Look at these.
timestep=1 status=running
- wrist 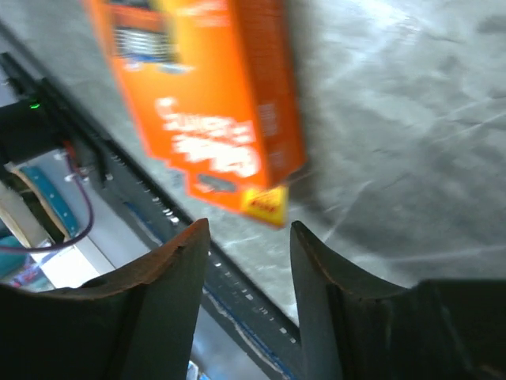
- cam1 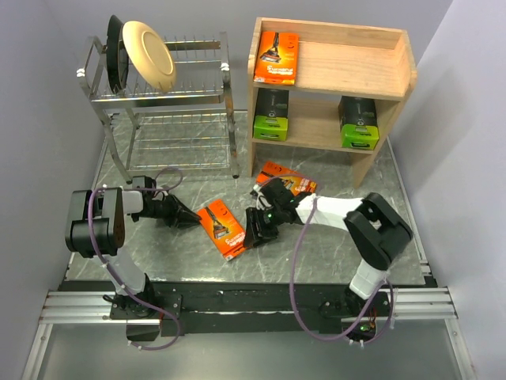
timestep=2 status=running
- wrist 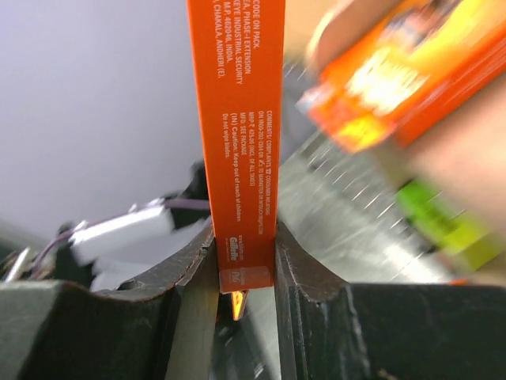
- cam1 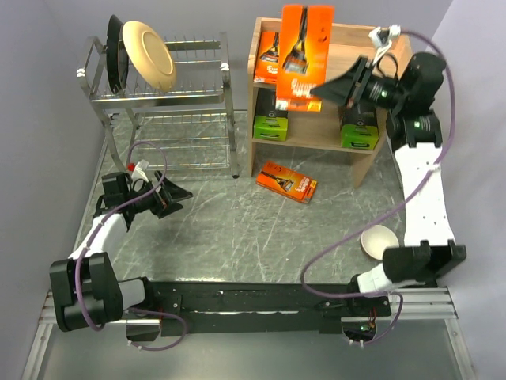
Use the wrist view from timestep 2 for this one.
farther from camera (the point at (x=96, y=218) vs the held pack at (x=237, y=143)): The point at (x=96, y=218)
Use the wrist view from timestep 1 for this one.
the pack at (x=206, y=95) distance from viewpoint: 0.12m
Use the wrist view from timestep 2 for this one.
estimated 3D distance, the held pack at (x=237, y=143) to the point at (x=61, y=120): 0.81m
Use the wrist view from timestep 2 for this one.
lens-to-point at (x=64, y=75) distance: 0.70m
